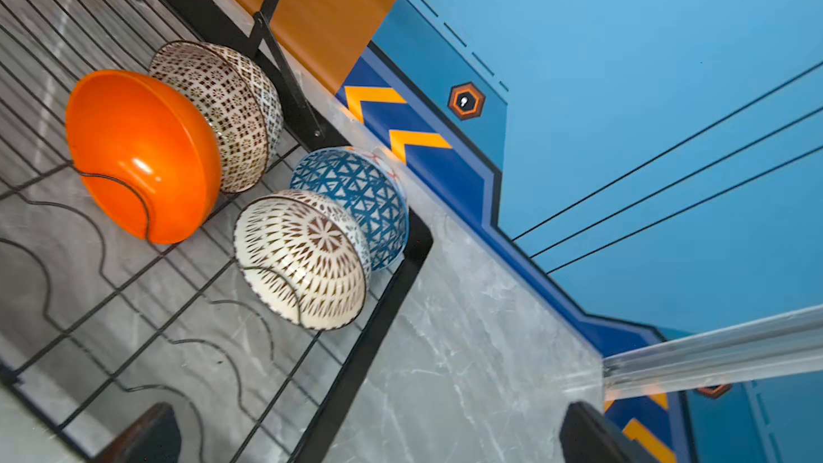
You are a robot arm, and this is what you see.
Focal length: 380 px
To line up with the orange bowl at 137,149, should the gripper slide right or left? Left.
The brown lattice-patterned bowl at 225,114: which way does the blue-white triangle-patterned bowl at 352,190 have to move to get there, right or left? Left.
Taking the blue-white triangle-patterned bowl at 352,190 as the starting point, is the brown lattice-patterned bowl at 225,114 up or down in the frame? Up.
